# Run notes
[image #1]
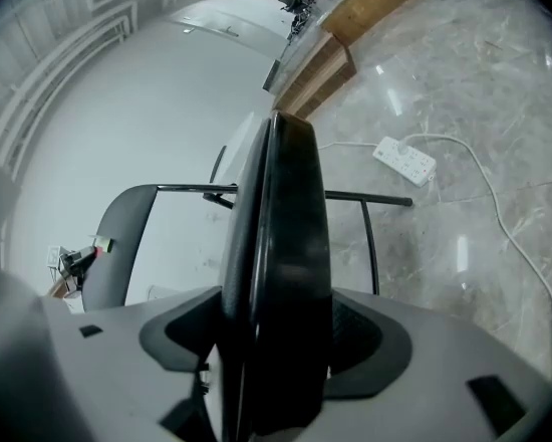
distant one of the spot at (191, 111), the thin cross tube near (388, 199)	The spot at (191, 111).
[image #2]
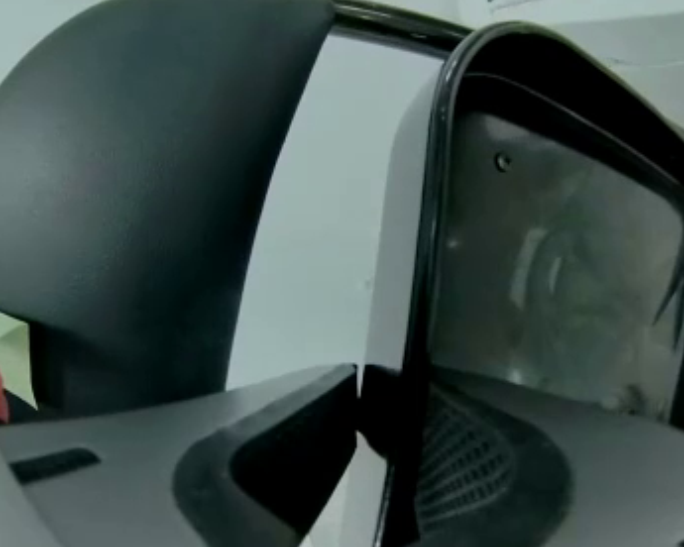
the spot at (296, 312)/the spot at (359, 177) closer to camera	The spot at (359, 177).
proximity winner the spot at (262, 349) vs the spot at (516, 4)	The spot at (516, 4).
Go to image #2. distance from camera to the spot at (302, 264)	28.2 inches.
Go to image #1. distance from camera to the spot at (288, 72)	48.8 inches.
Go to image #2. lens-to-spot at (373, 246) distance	29.0 inches.
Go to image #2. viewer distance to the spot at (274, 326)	30.6 inches.
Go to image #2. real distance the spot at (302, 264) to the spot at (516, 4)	26.0 inches.
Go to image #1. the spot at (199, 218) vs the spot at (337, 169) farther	The spot at (199, 218).
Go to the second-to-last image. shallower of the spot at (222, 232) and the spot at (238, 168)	The spot at (238, 168).
